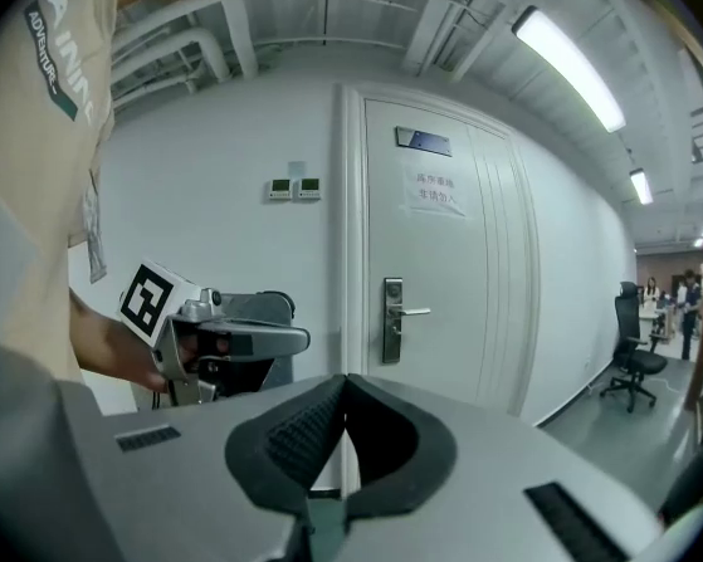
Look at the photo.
range to the spot at x=361, y=255: 71.9 centimetres.
range to the paper notice @ x=435, y=194: 77.4 centimetres.
range to the spot at x=330, y=239: 70.8 centimetres.
range to the spot at x=419, y=182: 76.5 centimetres.
range to the spot at x=507, y=257: 82.1 centimetres.
range to the spot at x=472, y=277: 79.4 centimetres.
the spot at x=232, y=228 z distance from camera: 65.9 centimetres.
depth at the spot at x=320, y=267: 70.3 centimetres.
